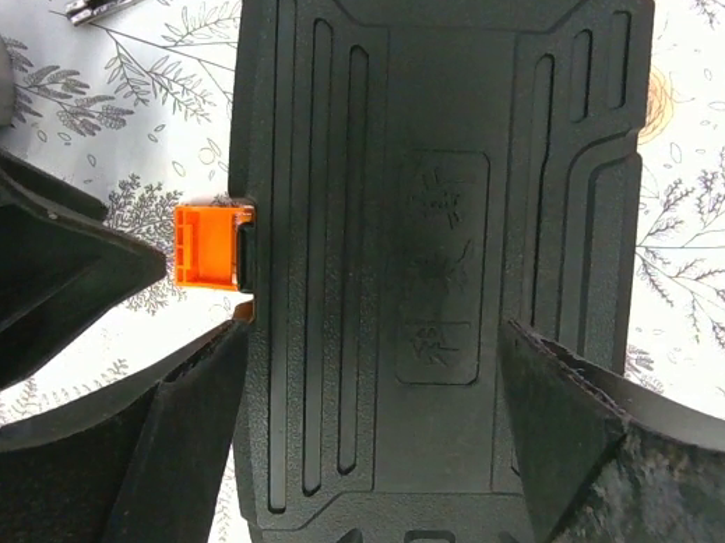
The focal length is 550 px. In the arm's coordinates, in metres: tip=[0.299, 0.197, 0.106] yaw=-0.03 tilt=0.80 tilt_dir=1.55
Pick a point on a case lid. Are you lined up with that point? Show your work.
Case lid: pixel (446, 203)
Where the gripper would land if lowered vertically: (373, 312)
Error right in the image ≈ 0.025 m
Error up in the image ≈ 0.037 m
Image right, in the arm's axes = (cos(yaw), sin(yaw)) = (cos(-0.03), sin(-0.03)) = (1.000, -0.030)
Image up, in the arm's axes = (-sin(yaw), cos(yaw)) = (0.030, 1.000)
Move = error right × image right + error up × image up = 0.025 × (1.000, -0.030) + 0.037 × (0.030, 1.000) = (0.026, 0.036) m
Goal = tip + move = (0.299, 0.197) + (0.026, 0.036) = (0.325, 0.233) m
Distance to move = √(0.026² + 0.036²) = 0.044 m
Lined up (within 0.02 m)? 0.044 ≥ 0.02, so no
